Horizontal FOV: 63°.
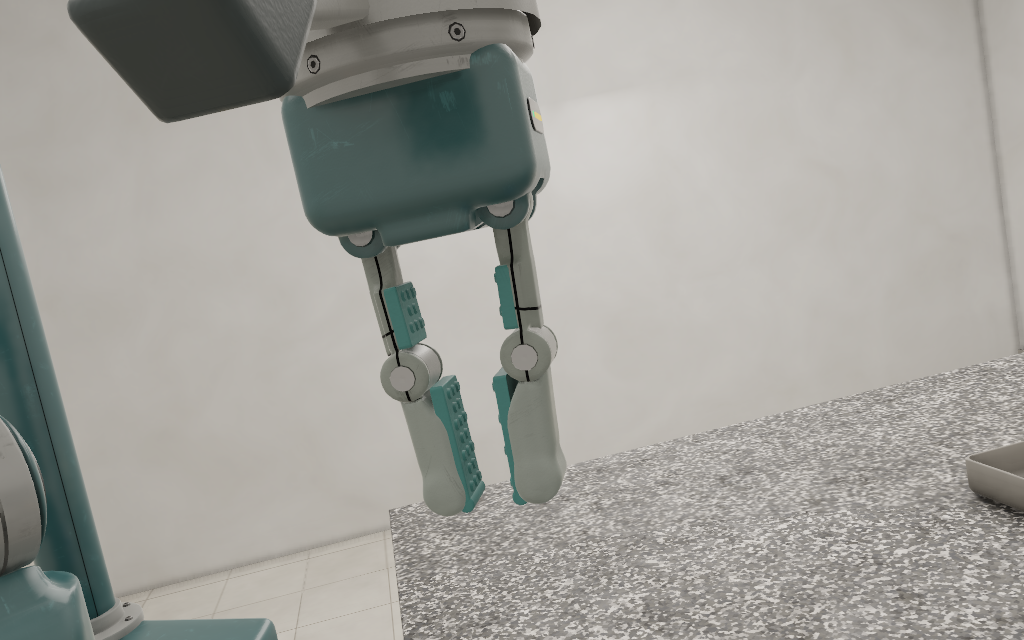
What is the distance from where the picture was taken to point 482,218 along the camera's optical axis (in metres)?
0.202

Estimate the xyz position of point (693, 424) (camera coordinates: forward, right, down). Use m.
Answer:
(3.555, 0.773, 0.445)

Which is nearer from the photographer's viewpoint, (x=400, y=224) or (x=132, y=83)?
(x=132, y=83)

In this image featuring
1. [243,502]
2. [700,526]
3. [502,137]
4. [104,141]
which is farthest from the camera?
[243,502]

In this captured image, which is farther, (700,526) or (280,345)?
(280,345)

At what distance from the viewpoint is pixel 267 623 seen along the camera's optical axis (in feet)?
2.249

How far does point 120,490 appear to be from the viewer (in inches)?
124.35

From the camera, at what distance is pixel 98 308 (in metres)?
3.092

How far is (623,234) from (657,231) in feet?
0.483

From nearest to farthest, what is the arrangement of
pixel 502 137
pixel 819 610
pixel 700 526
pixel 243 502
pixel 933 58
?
pixel 502 137 → pixel 819 610 → pixel 700 526 → pixel 243 502 → pixel 933 58

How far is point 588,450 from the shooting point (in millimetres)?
3480

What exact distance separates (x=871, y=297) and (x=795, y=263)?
1.296ft

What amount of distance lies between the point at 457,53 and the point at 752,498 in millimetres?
909

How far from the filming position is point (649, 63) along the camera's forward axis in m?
3.392

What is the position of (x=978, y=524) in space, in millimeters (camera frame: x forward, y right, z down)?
(819, 458, 201)

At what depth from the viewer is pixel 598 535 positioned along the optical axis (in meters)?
0.976

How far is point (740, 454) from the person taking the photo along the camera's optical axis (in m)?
1.162

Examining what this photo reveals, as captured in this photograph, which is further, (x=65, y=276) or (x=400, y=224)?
(x=65, y=276)

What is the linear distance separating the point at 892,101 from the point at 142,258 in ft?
10.297

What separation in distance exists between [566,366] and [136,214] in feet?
5.743

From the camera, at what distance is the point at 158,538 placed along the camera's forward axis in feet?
10.492

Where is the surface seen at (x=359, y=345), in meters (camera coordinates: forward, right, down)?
(3.275, -0.599, 0.100)

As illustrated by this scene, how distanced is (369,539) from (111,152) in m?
1.750
